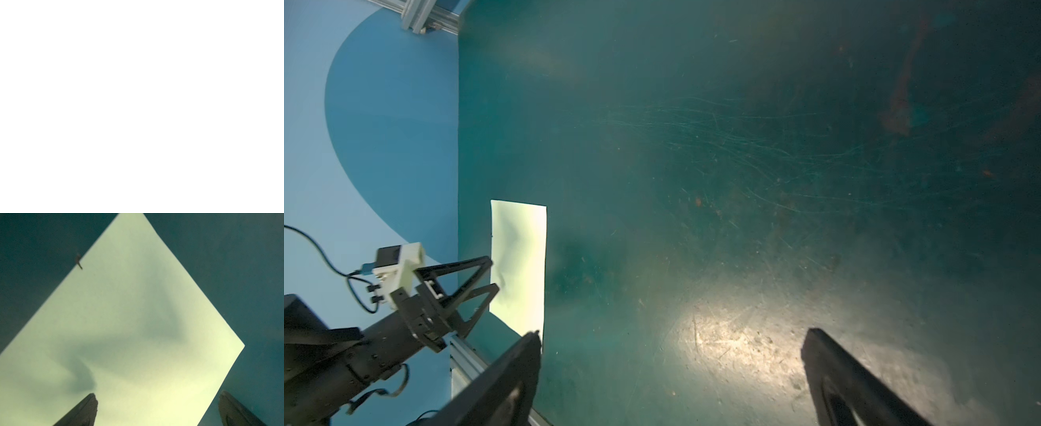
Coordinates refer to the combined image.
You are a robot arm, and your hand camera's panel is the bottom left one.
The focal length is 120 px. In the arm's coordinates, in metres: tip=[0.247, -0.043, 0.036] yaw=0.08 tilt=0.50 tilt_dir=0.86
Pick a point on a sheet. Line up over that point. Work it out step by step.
Sheet: pixel (135, 320)
Where the gripper would land: (145, 375)
Gap right in the picture ≈ -0.008 m
Gap up in the picture ≈ 0.051 m
Picture right, in the arm's axes = (cos(yaw), sin(yaw)) = (cos(0.08), sin(0.08)) = (0.997, 0.080)
Picture up, in the arm's axes = (-sin(yaw), cos(yaw)) = (-0.080, 0.997)
Move = gap right · picture right + gap up · picture up = -0.008 · (0.997, 0.080) + 0.051 · (-0.080, 0.997) = (-0.012, 0.050) m
New position = tip + move = (0.247, -0.043) + (-0.012, 0.050) = (0.235, 0.007) m
Distance to move = √((-0.012)² + 0.050²) = 0.051 m
Lined up already (within 0.02 m)? 0.051 ≥ 0.02, so no
